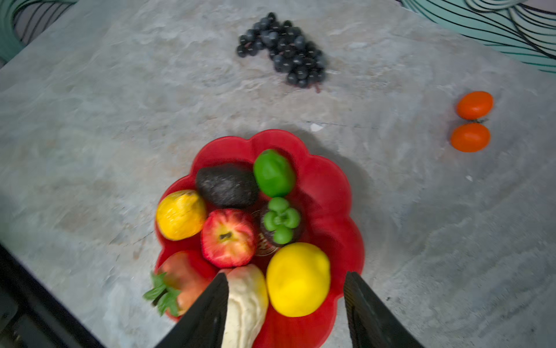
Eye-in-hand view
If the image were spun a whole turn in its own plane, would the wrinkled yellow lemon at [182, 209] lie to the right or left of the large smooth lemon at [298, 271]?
left
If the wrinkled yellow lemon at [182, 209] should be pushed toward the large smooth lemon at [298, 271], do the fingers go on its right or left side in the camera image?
left
